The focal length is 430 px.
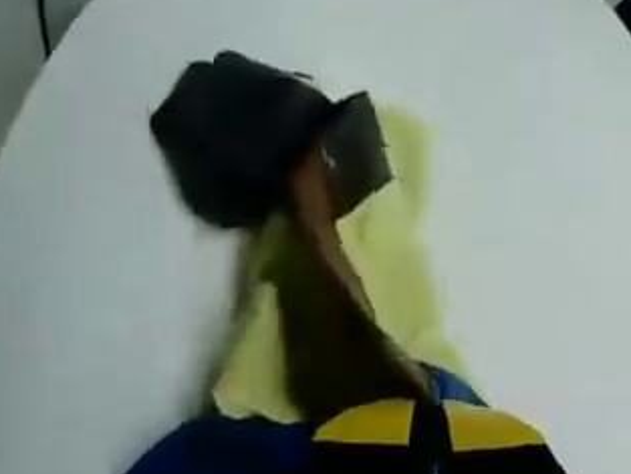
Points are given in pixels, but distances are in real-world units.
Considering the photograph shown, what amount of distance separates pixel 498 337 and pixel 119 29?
1.206ft

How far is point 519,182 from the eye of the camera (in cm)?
36.0

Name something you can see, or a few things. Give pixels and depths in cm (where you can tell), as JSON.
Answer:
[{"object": "garment", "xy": [329, 293]}, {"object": "template", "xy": [400, 212], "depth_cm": 23.8}]

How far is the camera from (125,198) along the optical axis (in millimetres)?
232

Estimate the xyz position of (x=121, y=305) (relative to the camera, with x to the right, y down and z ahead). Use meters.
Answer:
(-0.103, 0.036, 0.206)

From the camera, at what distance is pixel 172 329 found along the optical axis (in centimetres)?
21.0

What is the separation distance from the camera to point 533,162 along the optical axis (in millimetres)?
384

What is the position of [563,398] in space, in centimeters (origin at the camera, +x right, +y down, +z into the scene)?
(17.6, 12.5, 26.2)

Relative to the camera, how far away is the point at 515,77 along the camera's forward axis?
458mm

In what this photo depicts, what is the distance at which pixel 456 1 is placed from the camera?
50.2cm

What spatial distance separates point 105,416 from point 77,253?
85 mm

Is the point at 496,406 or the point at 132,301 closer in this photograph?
the point at 132,301

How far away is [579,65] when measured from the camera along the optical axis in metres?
0.57

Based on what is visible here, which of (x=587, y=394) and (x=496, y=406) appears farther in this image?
(x=587, y=394)

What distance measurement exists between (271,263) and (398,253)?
0.225 feet

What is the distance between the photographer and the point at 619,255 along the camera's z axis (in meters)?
0.37

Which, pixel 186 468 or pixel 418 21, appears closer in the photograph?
pixel 186 468

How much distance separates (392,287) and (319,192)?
6.3 cm
